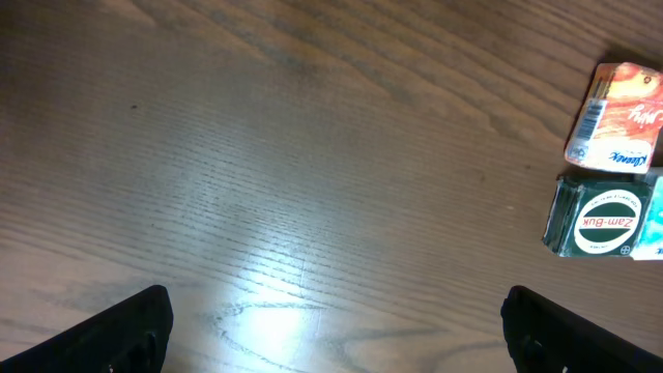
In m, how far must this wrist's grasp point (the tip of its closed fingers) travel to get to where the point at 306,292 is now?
0.201

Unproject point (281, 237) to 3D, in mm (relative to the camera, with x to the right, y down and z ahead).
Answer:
(-43, 40, 269)

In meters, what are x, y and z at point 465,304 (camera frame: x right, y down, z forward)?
(0.120, 0.107, 0.306)

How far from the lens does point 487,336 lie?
32.0cm

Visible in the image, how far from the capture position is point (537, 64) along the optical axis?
9.67 inches

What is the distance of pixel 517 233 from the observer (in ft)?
0.945

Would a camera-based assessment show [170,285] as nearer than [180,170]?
No

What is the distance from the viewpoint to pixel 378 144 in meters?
0.253

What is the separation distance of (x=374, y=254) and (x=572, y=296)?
200mm

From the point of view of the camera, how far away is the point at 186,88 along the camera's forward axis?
0.230 metres

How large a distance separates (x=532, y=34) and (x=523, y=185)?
0.115 metres

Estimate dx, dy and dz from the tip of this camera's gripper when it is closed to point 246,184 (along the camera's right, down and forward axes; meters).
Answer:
(-0.066, -0.035, 0.159)

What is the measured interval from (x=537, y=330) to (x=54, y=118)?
11.57 inches

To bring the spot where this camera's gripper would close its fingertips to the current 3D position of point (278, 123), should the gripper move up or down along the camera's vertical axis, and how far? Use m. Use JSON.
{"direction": "up", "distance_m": 0.079}

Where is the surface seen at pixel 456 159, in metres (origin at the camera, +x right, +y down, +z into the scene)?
(0.095, -0.022, 0.263)

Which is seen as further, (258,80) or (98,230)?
(98,230)

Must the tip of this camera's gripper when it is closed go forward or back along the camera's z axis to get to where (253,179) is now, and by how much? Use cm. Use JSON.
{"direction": "forward", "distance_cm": 15.8}

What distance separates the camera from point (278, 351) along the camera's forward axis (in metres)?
0.303

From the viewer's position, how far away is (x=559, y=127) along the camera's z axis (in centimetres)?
26.2

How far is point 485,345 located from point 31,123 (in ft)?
1.363

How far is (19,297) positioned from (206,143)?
0.200 m

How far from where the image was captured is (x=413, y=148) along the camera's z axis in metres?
0.257

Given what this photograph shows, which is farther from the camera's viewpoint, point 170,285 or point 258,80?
point 170,285

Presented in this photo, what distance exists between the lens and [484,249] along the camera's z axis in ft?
0.951

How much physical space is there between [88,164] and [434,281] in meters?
0.288

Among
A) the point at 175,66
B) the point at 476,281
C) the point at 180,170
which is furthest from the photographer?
the point at 476,281

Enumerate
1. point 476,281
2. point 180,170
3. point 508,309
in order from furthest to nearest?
point 476,281
point 180,170
point 508,309
